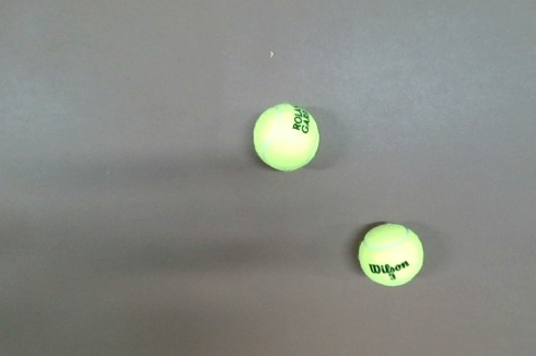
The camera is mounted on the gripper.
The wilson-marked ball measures 3 inches across.
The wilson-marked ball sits 17 inches from the camera.
